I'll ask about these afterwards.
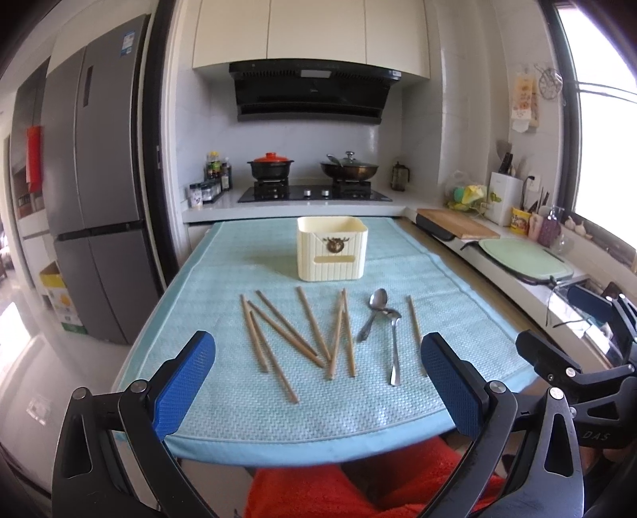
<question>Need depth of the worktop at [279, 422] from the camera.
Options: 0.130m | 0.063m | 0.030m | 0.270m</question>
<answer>0.270m</answer>
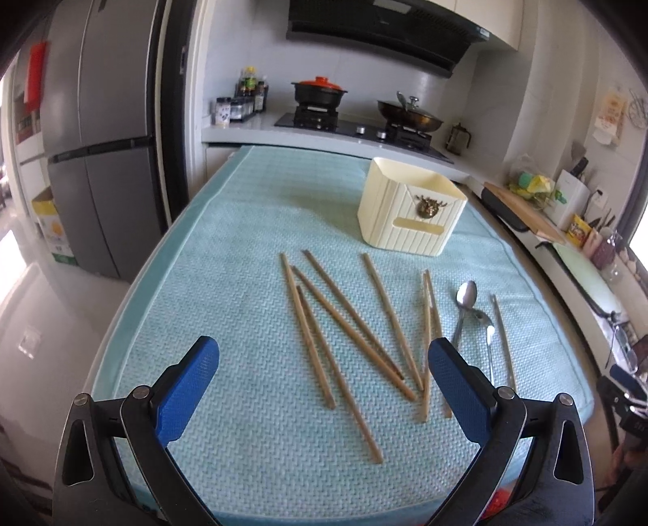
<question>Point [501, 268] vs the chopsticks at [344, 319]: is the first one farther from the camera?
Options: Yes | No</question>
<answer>Yes</answer>
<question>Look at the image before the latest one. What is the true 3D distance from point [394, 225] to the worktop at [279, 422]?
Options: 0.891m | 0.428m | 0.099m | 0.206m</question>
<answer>0.891m</answer>
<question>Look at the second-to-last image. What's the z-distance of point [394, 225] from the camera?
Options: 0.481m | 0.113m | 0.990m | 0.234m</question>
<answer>0.990m</answer>
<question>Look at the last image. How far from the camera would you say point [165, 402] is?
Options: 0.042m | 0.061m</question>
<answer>0.061m</answer>
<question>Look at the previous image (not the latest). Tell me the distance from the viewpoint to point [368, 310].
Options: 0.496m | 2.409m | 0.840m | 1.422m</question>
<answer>0.496m</answer>
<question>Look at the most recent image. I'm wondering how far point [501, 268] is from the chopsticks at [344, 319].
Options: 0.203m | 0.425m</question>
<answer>0.425m</answer>
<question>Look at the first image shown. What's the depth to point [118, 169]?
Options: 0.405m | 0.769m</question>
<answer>0.769m</answer>
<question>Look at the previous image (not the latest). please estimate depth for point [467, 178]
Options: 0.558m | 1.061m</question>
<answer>1.061m</answer>
